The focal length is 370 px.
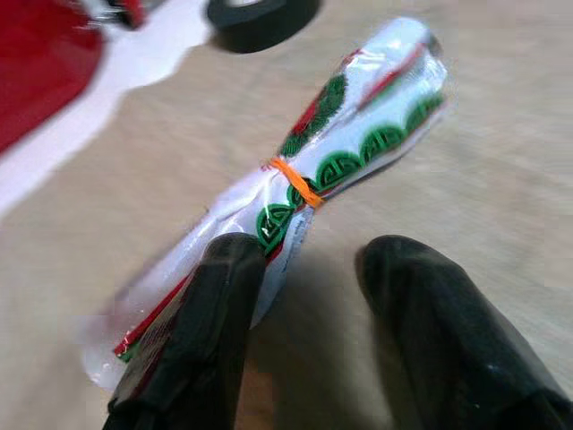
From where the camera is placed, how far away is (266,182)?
0.119 metres

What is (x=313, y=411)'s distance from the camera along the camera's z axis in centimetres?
8.9

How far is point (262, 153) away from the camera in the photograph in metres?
0.142

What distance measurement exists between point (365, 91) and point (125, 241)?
0.351ft

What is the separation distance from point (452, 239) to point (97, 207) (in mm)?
147

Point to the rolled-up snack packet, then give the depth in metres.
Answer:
(340,152), 0.120 metres

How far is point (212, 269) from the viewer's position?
0.079 metres

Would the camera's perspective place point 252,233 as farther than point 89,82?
No

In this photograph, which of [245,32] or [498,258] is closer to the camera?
[498,258]

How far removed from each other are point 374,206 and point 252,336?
5.4 centimetres

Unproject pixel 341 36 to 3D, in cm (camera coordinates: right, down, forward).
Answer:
(2.5, -8.6, 16.9)

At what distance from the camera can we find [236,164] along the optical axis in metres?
0.144

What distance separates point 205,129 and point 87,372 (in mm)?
107

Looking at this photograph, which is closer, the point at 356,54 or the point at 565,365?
the point at 565,365

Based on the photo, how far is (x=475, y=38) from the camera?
0.448 feet

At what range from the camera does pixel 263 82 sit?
0.170m

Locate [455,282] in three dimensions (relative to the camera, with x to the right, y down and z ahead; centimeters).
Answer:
(3.4, 1.3, 7.4)

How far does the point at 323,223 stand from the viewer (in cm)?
11.8
